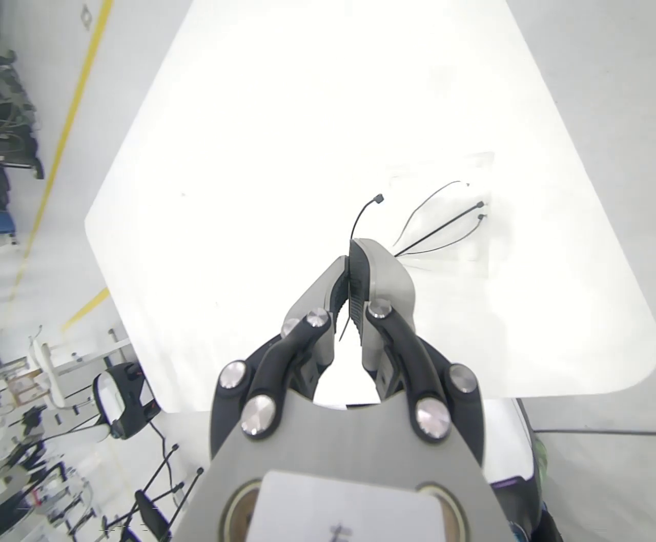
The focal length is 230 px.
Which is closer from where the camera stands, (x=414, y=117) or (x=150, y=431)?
(x=414, y=117)

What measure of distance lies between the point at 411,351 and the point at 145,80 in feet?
7.21

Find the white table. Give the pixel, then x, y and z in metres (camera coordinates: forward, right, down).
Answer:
(257, 128), at (0.307, -0.122, -0.169)

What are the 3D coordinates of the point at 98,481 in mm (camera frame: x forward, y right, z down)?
(3335, -3709, 3378)

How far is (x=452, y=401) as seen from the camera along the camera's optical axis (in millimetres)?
63

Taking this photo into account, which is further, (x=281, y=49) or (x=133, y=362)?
(x=133, y=362)

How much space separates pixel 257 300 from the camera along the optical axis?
1.220 ft

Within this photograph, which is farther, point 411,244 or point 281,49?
point 281,49

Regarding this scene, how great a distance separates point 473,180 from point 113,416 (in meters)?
3.12

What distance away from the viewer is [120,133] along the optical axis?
5.532ft

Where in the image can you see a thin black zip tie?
(379, 198)

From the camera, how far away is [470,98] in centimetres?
19.6

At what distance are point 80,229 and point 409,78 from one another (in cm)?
356.2

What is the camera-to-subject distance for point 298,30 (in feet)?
0.84

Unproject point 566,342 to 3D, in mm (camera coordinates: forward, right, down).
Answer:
(196, 188, 76)

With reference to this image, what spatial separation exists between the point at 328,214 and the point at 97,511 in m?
6.42

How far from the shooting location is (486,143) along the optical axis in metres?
0.20

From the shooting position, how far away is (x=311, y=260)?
1.005ft

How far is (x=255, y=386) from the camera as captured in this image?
6.3 centimetres
